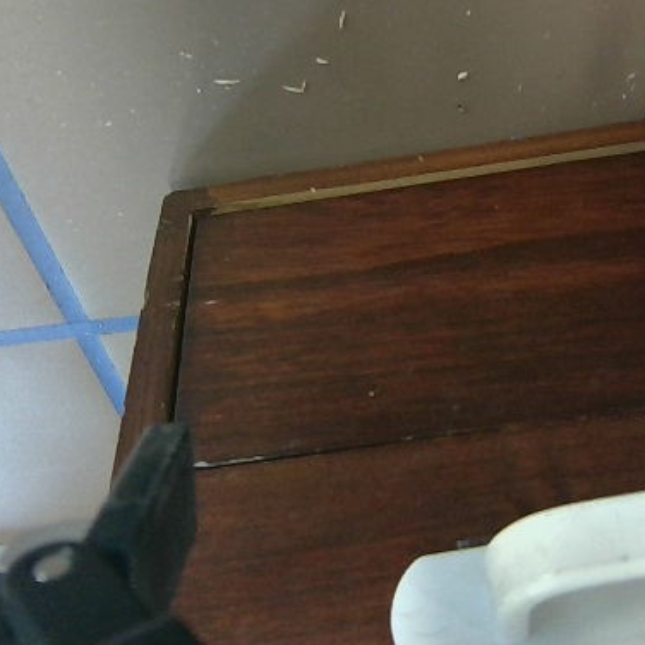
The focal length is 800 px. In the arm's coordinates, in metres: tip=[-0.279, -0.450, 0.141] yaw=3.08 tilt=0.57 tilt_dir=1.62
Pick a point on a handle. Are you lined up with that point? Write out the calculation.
Handle: at (637, 570)
Going straight down, the gripper lands at: (382, 45)
Gap right in the image ≈ 0.042 m
Gap up in the image ≈ -0.031 m
Image right, in the arm's axes = (cos(yaw), sin(yaw)) = (cos(3.08), sin(3.08)) = (-0.998, 0.062)
Image up, in the arm's axes = (-sin(yaw), cos(yaw)) = (-0.062, -0.998)
Move = gap right × image right + gap up × image up = 0.042 × (-0.998, 0.062) + (-0.031) × (-0.062, -0.998) = (-0.040, 0.034) m
Target = tip + move = (-0.279, -0.450) + (-0.040, 0.034) = (-0.319, -0.416) m
Length of the move = √((-0.040)² + 0.034²) = 0.052 m
Lined up (within 0.02 m)? 0.052 ≥ 0.02, so no
